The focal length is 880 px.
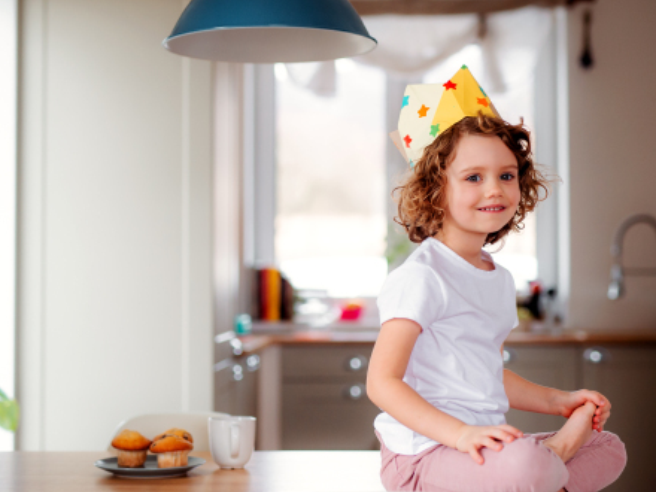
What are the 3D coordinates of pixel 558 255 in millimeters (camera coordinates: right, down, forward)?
(1115, 47, 4221)

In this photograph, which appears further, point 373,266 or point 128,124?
point 373,266

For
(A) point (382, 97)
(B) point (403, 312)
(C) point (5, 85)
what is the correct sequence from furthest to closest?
(A) point (382, 97), (C) point (5, 85), (B) point (403, 312)

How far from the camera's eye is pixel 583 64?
4.00 meters

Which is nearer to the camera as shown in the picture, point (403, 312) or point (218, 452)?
point (403, 312)

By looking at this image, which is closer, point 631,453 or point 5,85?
point 5,85

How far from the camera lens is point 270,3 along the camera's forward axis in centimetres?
159

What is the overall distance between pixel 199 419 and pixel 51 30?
1528mm

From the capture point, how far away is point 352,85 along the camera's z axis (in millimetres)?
4378

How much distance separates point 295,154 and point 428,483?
130 inches

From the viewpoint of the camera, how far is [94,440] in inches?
117

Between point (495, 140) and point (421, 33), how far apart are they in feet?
9.47

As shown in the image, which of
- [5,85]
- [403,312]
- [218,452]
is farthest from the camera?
[5,85]

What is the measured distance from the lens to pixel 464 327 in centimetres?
129

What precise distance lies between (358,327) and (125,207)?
1579 millimetres

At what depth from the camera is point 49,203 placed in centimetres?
296

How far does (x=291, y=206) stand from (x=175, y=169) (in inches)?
60.5

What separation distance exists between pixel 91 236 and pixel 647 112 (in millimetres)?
2561

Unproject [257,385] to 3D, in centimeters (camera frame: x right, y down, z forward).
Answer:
(-30, 58, 368)

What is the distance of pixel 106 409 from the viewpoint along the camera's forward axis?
2943 mm

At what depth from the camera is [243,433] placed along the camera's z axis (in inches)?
63.6

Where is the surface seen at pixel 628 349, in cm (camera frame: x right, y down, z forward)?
(123, 42, 357)

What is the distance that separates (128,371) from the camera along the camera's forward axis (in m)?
2.94
